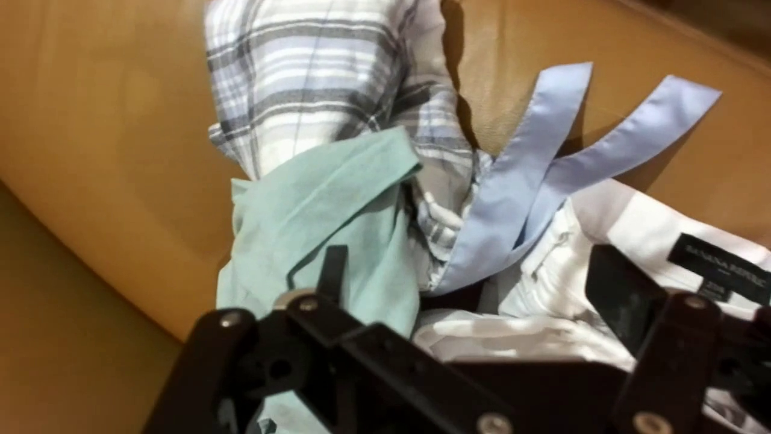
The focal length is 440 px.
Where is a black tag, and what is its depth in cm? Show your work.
Position in the image: (729, 272)
Edge pixels: (713, 291), (730, 253)
Span in pixels = √((730 - 713)² + (291 - 253)²) = 42 px
Actual span ≈ 2.4 cm
Distance = focal length × actual span / span in pixels = 440 × 2.4 / 42 = 25.1 cm
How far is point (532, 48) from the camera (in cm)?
30.0
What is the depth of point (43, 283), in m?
0.50
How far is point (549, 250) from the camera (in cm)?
23.3
